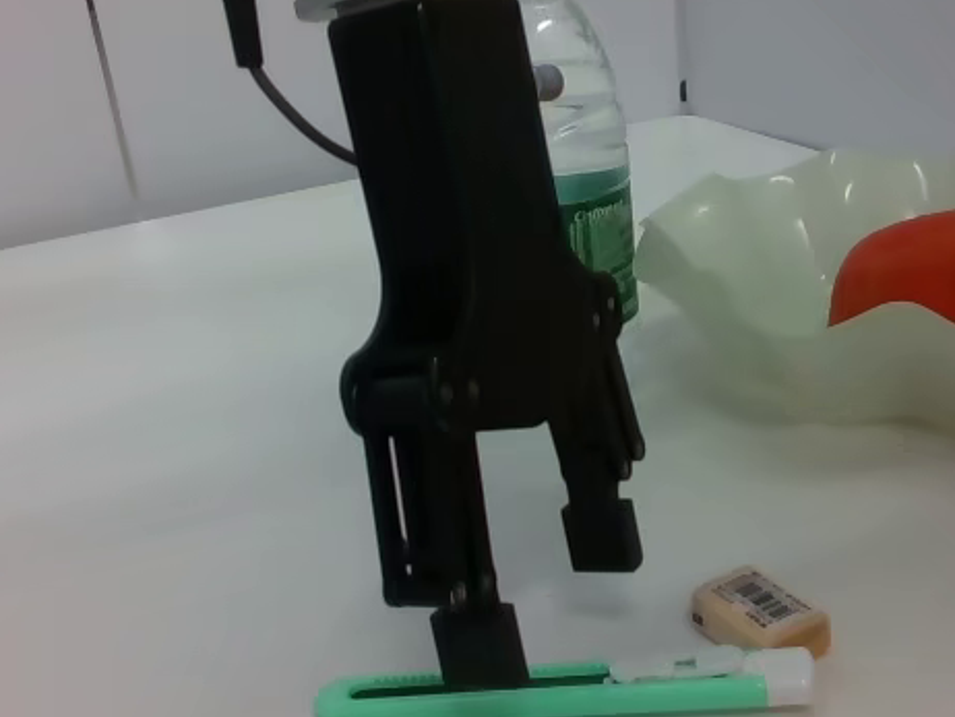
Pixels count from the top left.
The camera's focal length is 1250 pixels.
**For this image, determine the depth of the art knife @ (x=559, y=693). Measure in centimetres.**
About 32.0 cm

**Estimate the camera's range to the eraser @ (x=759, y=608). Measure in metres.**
About 0.336 m

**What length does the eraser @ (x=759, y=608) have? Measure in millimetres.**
About 37 mm

